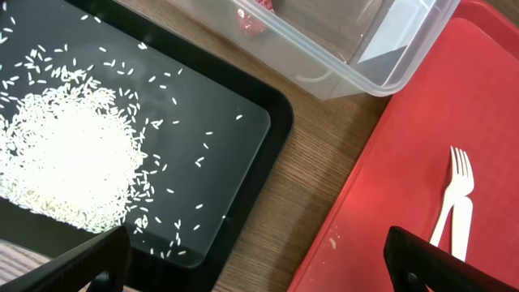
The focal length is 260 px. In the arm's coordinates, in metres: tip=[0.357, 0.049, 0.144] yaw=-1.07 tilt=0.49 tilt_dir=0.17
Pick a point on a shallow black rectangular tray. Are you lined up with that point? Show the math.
Shallow black rectangular tray: pixel (33, 231)
Going straight down, the gripper lands at: (230, 183)
Error right in the image ≈ -0.152 m
Error up in the image ≈ -0.033 m
Image right, in the arm's axes = (cos(yaw), sin(yaw)) = (cos(-1.07), sin(-1.07)) = (0.480, -0.877)
Image up, in the arm's axes = (-sin(yaw), cos(yaw)) = (0.877, 0.480)
Move = error right · image right + error up · image up = -0.152 · (0.480, -0.877) + (-0.033) · (0.877, 0.480) = (-0.102, 0.117) m
New position = tip + move = (0.357, 0.049) + (-0.102, 0.117) = (0.255, 0.166) m
Length of the move = √((-0.102)² + 0.117²) = 0.155 m
Lined up (within 0.02 m)? 0.155 ≥ 0.02, so no
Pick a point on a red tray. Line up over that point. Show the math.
Red tray: pixel (455, 108)
Going straight down, the gripper lands at: (230, 183)
Error right in the image ≈ 0.246 m
Error up in the image ≈ 0.079 m
Image right, in the arm's axes = (cos(yaw), sin(yaw)) = (cos(-1.07), sin(-1.07)) = (0.480, -0.877)
Image up, in the arm's axes = (-sin(yaw), cos(yaw)) = (0.877, 0.480)
Move = error right · image right + error up · image up = 0.246 · (0.480, -0.877) + 0.079 · (0.877, 0.480) = (0.187, -0.178) m
New position = tip + move = (0.357, 0.049) + (0.187, -0.178) = (0.544, -0.129) m
Length of the move = √(0.187² + (-0.178)²) = 0.258 m
Already lined up (within 0.02 m)? 0.258 ≥ 0.02, so no
